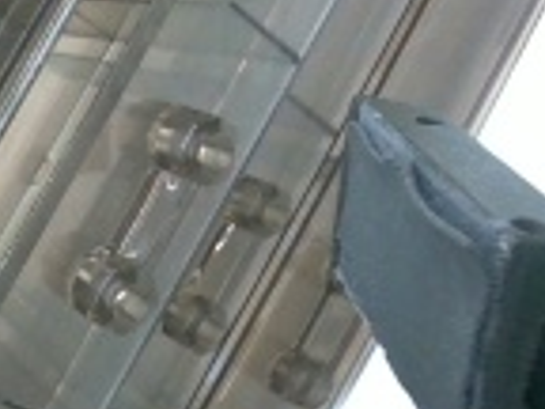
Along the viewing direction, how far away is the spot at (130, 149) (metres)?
~0.141 metres
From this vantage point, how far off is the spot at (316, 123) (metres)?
~0.175 metres
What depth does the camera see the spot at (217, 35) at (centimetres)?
~14.5 centimetres
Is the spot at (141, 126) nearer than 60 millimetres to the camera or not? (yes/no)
no
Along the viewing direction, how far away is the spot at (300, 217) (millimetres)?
~176 millimetres
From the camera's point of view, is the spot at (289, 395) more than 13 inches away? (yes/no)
no
